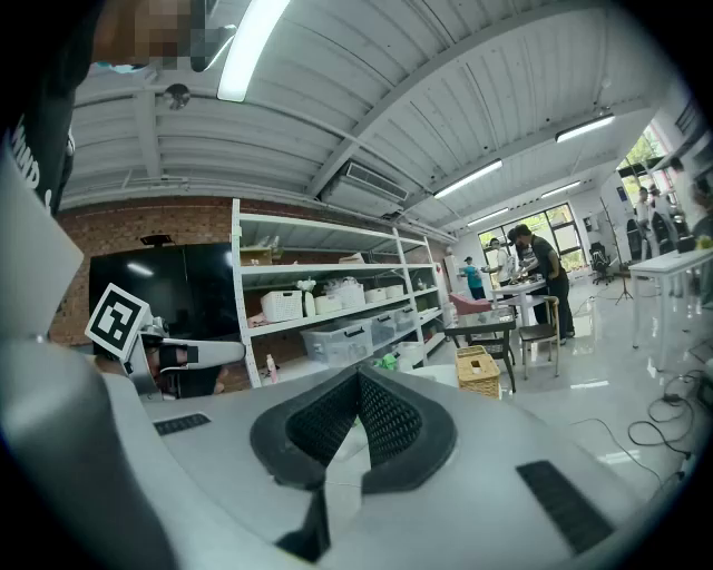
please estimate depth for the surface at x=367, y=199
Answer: about 2454 mm
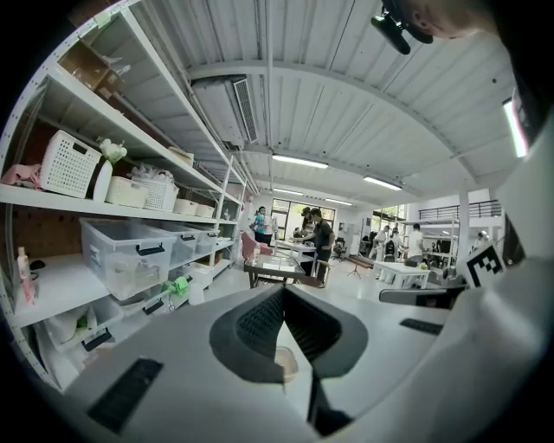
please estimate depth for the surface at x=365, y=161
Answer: about 2608 mm
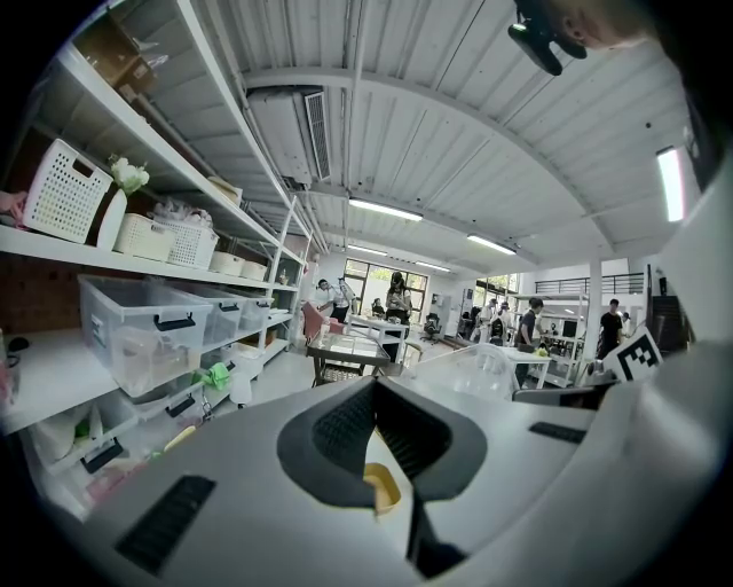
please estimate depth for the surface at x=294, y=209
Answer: about 2855 mm
